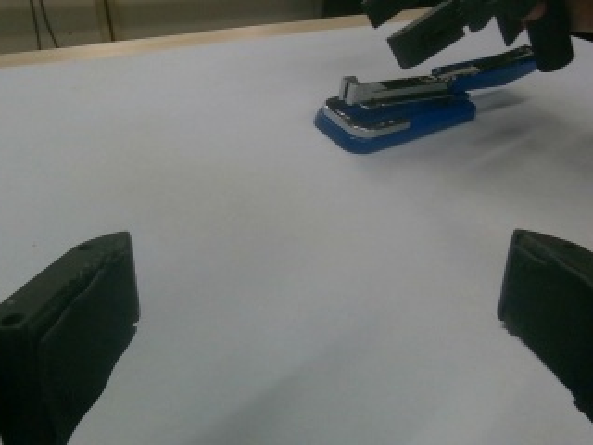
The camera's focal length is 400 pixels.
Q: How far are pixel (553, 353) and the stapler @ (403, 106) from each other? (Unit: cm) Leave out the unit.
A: 24.4
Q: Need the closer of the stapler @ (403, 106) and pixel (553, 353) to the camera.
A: pixel (553, 353)
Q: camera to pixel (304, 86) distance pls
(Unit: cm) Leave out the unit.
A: 35.3
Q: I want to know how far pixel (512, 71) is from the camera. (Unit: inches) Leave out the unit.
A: 13.6
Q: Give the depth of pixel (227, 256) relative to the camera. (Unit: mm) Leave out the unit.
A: 200
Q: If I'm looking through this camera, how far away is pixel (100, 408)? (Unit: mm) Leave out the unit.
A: 140
